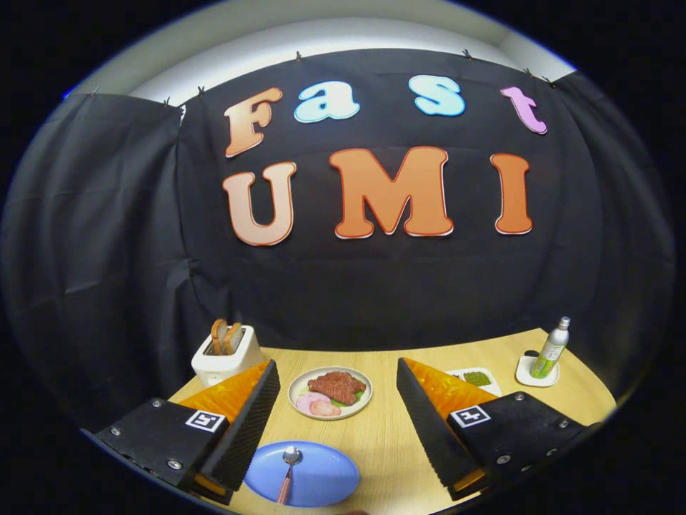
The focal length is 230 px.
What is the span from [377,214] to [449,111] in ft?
1.65

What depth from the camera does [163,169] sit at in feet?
2.43

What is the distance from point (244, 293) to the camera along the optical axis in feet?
2.76

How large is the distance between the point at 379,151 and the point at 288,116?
365 mm

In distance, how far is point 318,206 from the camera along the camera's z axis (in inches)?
28.14

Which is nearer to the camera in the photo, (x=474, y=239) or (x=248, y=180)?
(x=474, y=239)

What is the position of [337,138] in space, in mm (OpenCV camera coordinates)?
(-15, -439, 663)

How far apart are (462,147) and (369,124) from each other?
30.6 centimetres

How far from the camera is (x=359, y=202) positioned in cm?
68.8

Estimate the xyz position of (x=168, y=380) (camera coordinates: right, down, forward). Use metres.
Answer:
(-0.751, 0.595, 0.654)

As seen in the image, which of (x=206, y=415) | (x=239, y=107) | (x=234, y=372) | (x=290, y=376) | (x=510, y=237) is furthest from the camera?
(x=239, y=107)

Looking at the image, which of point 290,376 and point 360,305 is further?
point 360,305

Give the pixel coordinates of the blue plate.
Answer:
[324, 481]

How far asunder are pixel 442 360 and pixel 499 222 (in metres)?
0.51

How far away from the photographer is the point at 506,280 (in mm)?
640

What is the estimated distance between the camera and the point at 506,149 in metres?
0.56

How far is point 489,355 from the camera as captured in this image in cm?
53.6

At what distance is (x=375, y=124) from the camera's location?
63.2 centimetres
